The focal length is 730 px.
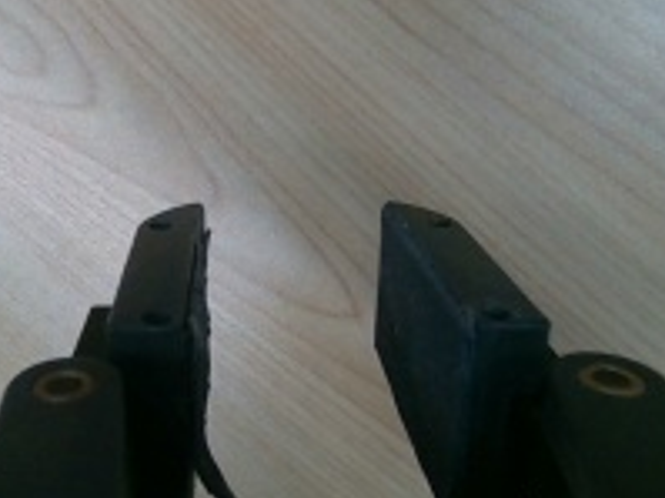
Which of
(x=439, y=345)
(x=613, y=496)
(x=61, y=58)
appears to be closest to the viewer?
(x=613, y=496)

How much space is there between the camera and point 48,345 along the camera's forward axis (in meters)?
0.17

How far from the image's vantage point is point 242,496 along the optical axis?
0.563ft

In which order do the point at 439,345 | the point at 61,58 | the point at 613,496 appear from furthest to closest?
1. the point at 61,58
2. the point at 439,345
3. the point at 613,496

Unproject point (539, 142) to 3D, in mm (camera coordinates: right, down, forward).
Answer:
(43, -23, 161)

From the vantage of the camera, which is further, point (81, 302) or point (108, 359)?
point (81, 302)

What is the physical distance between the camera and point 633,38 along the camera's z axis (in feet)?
0.52

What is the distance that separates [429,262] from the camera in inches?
3.49

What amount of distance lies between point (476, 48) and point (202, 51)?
0.193 ft

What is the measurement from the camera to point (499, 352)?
75 mm

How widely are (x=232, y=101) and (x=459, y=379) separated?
0.10 meters

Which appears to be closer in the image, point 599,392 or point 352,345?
point 599,392

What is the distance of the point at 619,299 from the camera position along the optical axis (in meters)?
0.17

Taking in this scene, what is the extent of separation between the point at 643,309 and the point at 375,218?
0.196ft

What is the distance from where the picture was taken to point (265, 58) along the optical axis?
0.516ft

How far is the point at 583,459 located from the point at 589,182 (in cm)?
10.8

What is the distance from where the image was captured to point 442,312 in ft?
0.27

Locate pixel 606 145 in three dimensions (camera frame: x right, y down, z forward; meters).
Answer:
(0.057, -0.022, 0.161)

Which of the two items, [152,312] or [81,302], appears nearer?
[152,312]

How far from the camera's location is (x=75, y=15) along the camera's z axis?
0.15m

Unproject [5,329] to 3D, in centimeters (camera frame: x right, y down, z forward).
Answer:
(-7.8, 1.9, 16.5)

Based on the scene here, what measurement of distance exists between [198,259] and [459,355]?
3.4 cm
